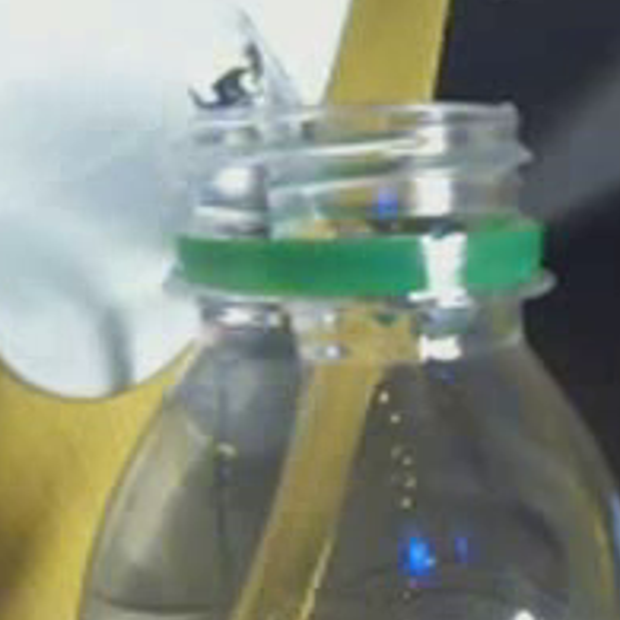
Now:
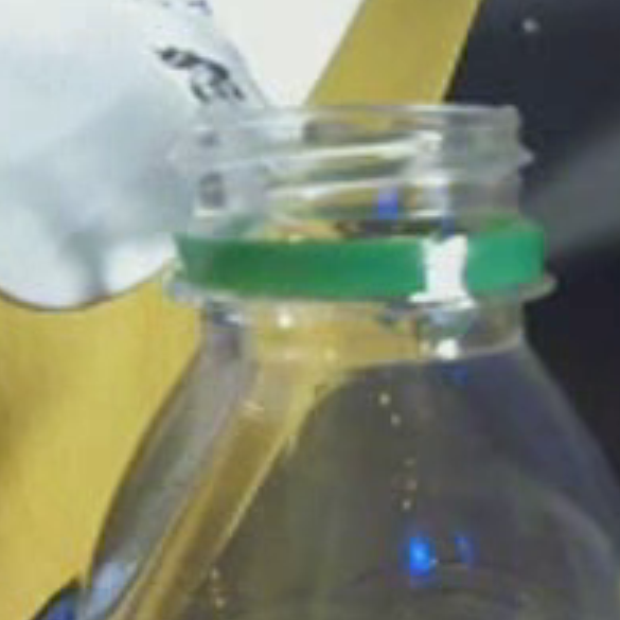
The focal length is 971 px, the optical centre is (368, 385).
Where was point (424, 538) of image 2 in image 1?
moved
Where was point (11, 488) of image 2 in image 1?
[62, 546]
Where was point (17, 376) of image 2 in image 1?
[55, 439]
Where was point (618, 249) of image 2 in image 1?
out of view
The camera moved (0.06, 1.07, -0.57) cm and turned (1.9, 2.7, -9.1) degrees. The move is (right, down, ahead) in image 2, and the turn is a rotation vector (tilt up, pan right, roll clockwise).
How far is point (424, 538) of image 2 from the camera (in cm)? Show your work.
Same point in image 1: it moved, so can't triangulate
Depth by eye ≈ 9.1 cm
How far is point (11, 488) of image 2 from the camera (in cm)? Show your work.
Same point in image 1: (62, 546)
Lens distortion: too large to triangulate
Depth by eye ≈ 24.6 cm
